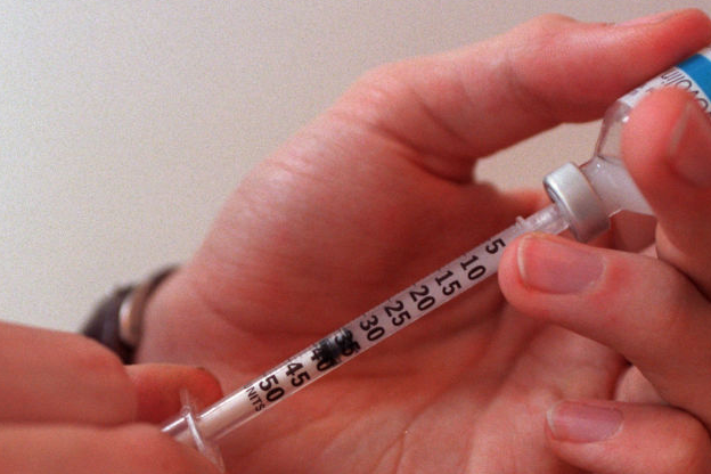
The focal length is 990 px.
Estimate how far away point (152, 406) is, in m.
0.178
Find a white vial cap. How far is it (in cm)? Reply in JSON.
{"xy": [577, 201], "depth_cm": 17.0}
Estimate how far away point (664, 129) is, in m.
0.136
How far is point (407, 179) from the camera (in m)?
0.207
